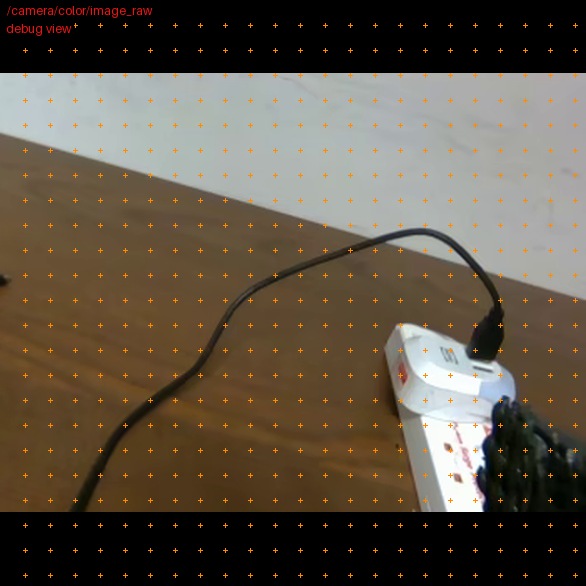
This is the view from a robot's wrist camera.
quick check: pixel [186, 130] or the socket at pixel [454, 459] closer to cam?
the socket at pixel [454, 459]

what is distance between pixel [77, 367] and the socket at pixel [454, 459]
233 mm

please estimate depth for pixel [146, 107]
557 mm

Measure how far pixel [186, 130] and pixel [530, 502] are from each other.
549 mm

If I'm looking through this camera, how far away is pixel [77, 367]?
323 mm

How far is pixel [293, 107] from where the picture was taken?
564 mm

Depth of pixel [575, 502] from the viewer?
80 mm

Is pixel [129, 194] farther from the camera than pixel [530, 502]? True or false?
true

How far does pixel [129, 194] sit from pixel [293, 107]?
193 mm

